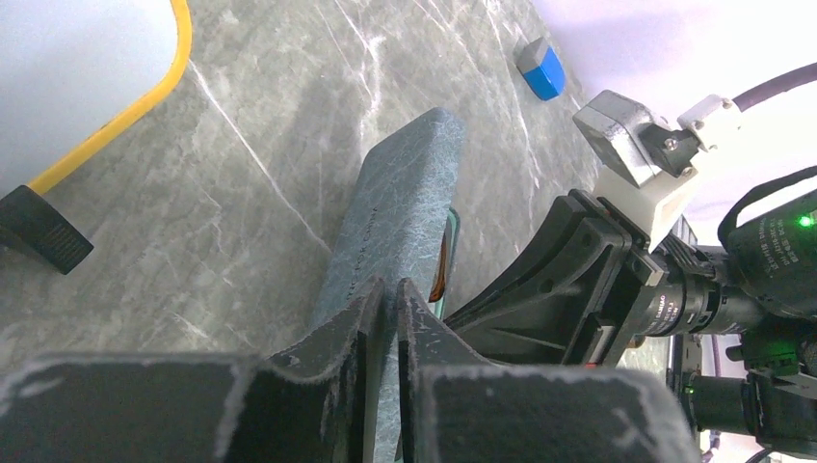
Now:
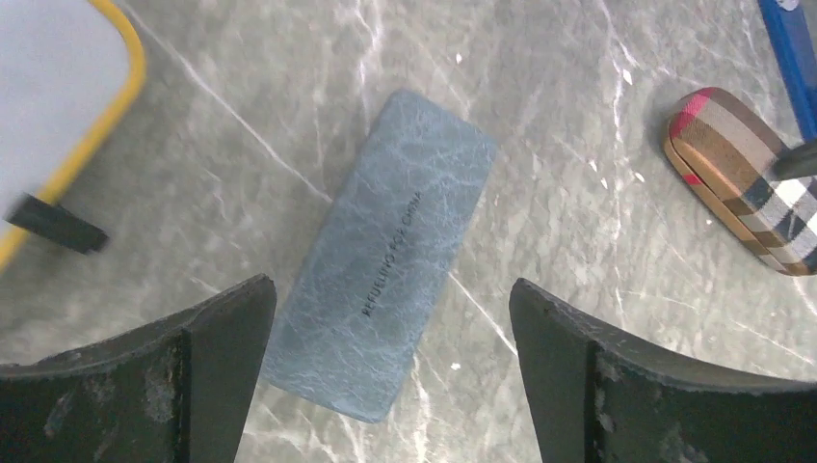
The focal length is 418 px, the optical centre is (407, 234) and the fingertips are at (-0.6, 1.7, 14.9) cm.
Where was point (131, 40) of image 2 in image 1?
[184, 35]
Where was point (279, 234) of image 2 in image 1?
[275, 277]
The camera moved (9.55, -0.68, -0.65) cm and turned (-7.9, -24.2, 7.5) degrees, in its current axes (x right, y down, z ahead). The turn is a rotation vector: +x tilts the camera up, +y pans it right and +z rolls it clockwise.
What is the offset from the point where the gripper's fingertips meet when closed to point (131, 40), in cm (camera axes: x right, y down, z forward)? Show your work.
In image 1: (184, 35)
Lens distortion: small
Corrected for the turn = (184, 35) rotated by (7.9, 24.2, -7.5) degrees = (346, 10)
Disparity in x = 346 − 131 = 215 px
Pixels from centre = 346 − 407 = -61 px
Depth = (focal length × move right − pixels from centre × move ahead) / disparity = (418 × 9.55 − (-61) × (-0.65)) / 215 = (3991.9 − 39.65) / 215 = 3952.25 / 215 = 18.4 cm
Right of the camera ≈ -12.4 cm
Down from the camera ≈ -8.7 cm
Offset = (right, down, depth) − fingertips = (-12.4, -8.7, 18.4) − (-0.6, 1.7, 14.9) = (-11.8, -10.4, 3.5) cm
Between the fingers? no
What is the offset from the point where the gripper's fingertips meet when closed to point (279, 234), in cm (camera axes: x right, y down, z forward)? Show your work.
In image 1: (275, 277)
Lens distortion: small
Corrected for the turn = (275, 277) rotated by (7.9, 24.2, -7.5) degrees = (459, 223)
Disparity in x = 459 − 279 = 180 px
Pixels from centre = 459 − 407 = 52 px
Depth = (focal length × move right − pixels from centre × move ahead) / disparity = (418 × 9.55 − 52 × (-0.65)) / 180 = (3991.9 − (-33.8)) / 180 = 4025.7 / 180 = 22.4 cm
Right of the camera = (x − centre x) × depth / focal length = (279 − 407) × 22.4 / 418 = -6.9 cm
Down from the camera = (y − centre y) × depth / focal length = (234 − 234) × 22.4 / 418 = 0.0 cm
Offset = (right, down, depth) − fingertips = (-6.9, 0.0, 22.4) − (-0.6, 1.7, 14.9) = (-6.3, -1.7, 7.5) cm
Between the fingers? no
